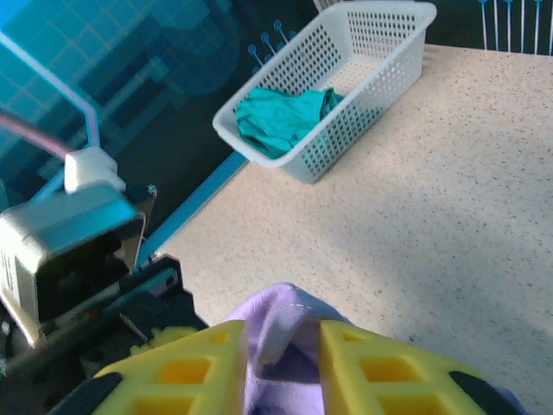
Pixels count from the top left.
* **camera proximity pixel <126, 347> vs pixel <387, 227>:** pixel <126, 347>
* **camera proximity pixel <187, 262> vs pixel <365, 226>:** pixel <365, 226>
* **camera proximity pixel <70, 400> vs pixel <107, 87>:** pixel <70, 400>
* **distance between pixel <187, 262> and pixel <387, 227>:** 36.2 centimeters
* **depth of pixel <174, 253>:** 65.1 centimeters
* **measured distance pixel <70, 400> to pixel <365, 226>:** 43.7 centimeters
* **point-to-point distance pixel <174, 253>–pixel <107, 87>:** 32.0 centimeters
